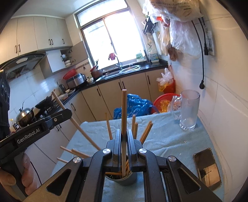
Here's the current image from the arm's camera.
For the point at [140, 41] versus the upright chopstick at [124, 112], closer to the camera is the upright chopstick at [124, 112].
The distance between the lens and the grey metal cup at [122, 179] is 0.6 feet.
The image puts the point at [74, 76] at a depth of 4.6 feet.
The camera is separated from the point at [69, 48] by 5.0 feet.
